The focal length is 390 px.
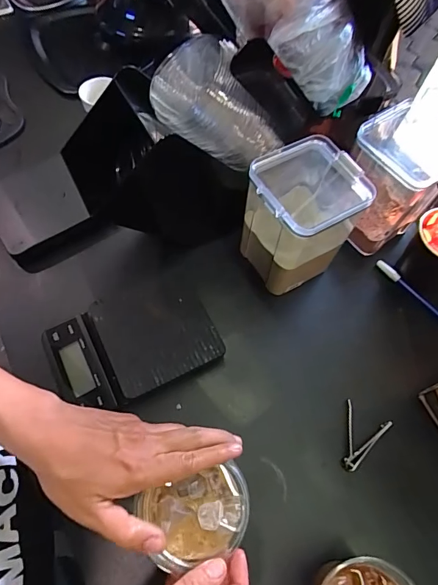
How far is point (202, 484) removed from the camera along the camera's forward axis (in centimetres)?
36.4

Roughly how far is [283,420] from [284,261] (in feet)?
0.627

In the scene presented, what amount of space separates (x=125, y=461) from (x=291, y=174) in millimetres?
379

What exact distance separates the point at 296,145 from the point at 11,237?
38.8 centimetres

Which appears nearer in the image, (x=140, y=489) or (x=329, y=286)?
(x=140, y=489)

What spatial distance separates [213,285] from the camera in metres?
0.520

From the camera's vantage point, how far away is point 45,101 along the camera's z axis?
0.701 metres

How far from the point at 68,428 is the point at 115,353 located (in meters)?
0.135

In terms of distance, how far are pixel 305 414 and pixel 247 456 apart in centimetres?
8.6

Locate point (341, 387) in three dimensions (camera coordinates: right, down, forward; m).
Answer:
(0.155, 0.119, 0.495)

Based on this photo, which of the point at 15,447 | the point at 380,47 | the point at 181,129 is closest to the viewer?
the point at 15,447

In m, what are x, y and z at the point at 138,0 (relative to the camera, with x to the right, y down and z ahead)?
(-0.137, -0.500, 0.675)

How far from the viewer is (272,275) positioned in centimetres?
50.7

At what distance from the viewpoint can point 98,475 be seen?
324 millimetres

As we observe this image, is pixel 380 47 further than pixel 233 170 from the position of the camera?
Yes

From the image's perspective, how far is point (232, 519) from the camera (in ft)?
1.136

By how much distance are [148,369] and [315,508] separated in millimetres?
241

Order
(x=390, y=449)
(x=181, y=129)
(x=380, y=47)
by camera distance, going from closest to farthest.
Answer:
(x=181, y=129)
(x=390, y=449)
(x=380, y=47)

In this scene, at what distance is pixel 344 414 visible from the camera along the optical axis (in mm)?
474

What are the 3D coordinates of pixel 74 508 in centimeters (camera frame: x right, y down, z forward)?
(-11.7, 17.4, 31.9)

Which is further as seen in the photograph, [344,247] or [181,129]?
[344,247]

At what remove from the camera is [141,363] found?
46.1cm

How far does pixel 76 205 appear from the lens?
1.861ft
